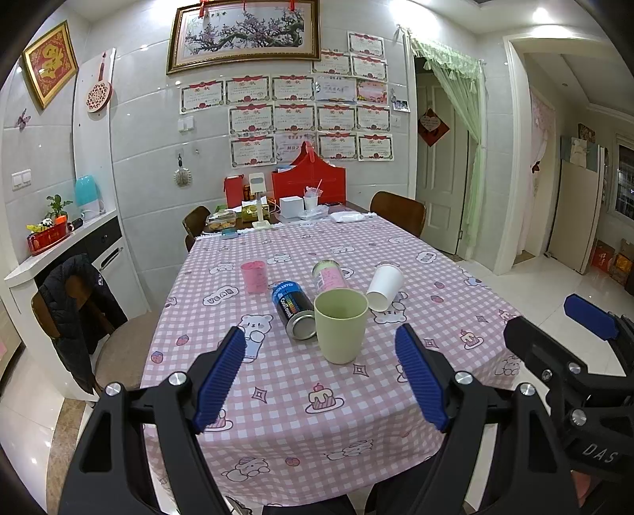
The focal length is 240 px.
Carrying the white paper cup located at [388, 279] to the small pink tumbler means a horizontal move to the left in the frame.
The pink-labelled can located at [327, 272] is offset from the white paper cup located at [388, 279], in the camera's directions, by 12.8 cm to the left, 1.5 cm up and 2.1 cm forward.
